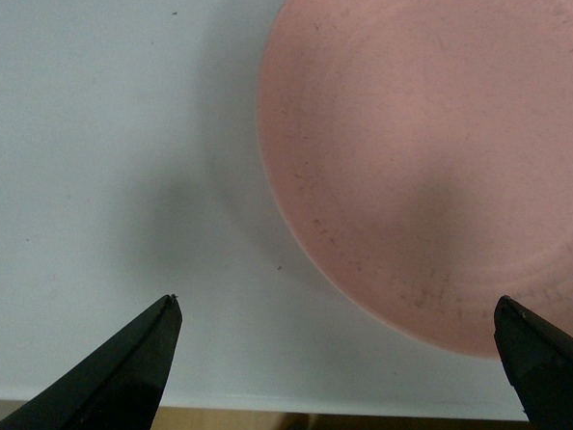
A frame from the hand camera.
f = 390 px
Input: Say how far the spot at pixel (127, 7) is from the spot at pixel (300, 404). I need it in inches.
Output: 8.9
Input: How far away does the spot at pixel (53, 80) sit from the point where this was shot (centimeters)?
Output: 20.5
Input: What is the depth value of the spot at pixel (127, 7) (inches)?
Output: 8.4
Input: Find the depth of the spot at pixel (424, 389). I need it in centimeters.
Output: 17.9
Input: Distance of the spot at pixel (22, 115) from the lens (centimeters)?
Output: 20.2
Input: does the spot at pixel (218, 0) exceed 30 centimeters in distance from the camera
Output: nope
